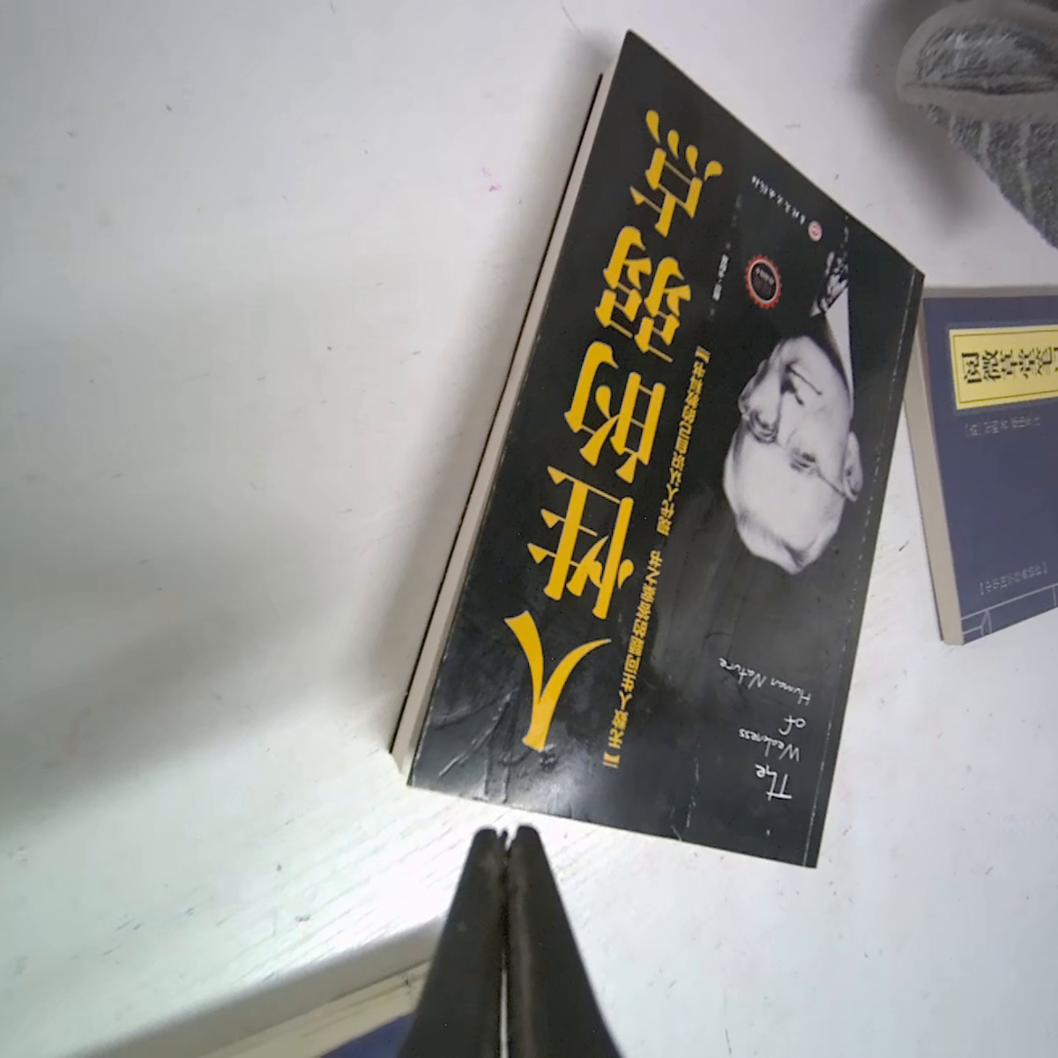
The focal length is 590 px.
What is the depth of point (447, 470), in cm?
16.4
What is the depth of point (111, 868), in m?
0.132
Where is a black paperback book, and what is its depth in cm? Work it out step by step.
Pixel: (629, 689)
Edges: (602, 822), (742, 126)
Size in pixels = √((742 − 602)² + (822 − 126)²) = 710 px
True size ≈ 20.5 cm
Distance from the camera = focal length × true size / size in pixels = 590 × 20.5 / 710 = 17.0 cm
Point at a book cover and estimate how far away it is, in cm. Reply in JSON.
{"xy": [1035, 413], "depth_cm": 26.1}
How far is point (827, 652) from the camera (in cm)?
19.9
